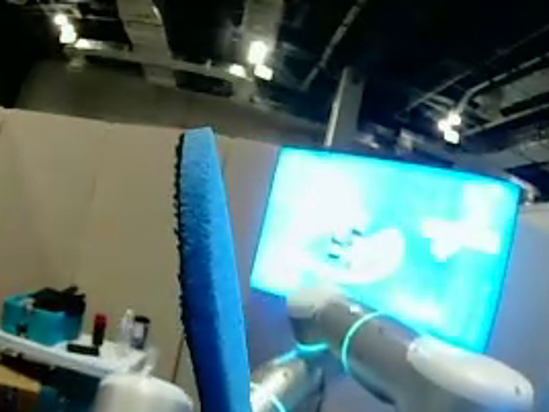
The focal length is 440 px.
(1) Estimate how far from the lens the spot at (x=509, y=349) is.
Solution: Its depth is about 84.5 inches.
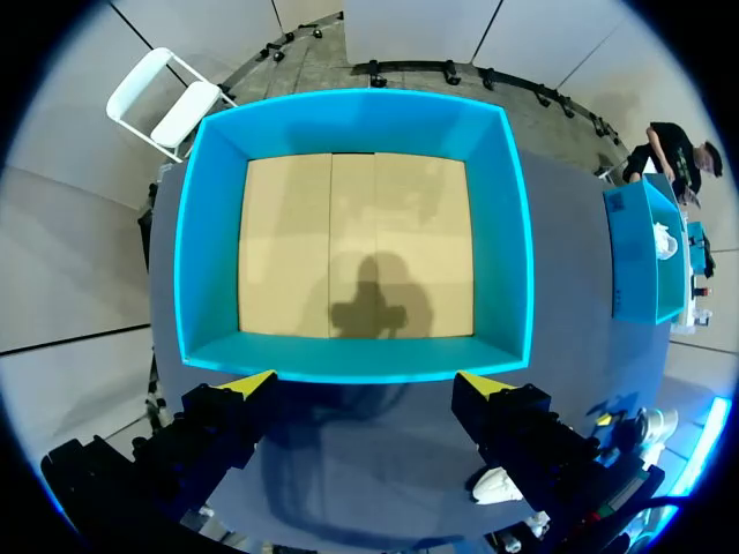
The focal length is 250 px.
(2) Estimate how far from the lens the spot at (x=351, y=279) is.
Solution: Its depth is about 13.4 inches.
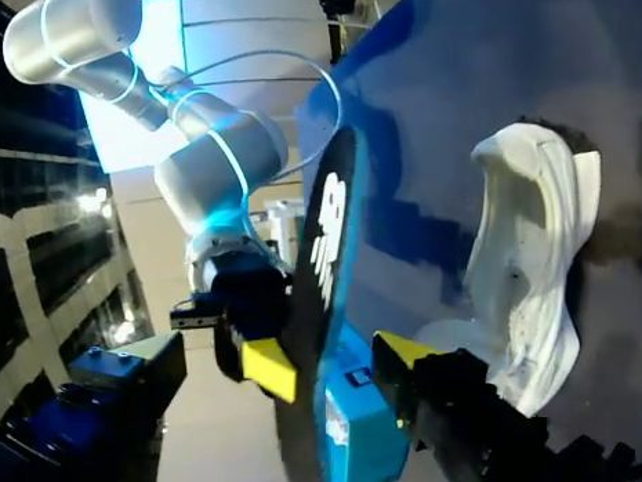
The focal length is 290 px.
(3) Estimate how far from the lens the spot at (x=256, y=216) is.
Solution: Its depth is about 80.5 inches.
